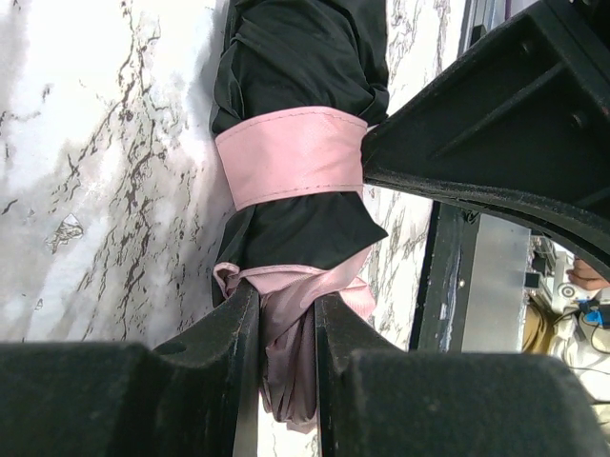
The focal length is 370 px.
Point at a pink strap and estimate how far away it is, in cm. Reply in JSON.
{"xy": [299, 151], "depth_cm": 12.7}
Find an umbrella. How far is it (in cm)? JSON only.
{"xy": [301, 88], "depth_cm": 12.8}
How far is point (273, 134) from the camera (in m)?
0.127
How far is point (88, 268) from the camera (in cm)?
11.5
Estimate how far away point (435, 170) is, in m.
0.134
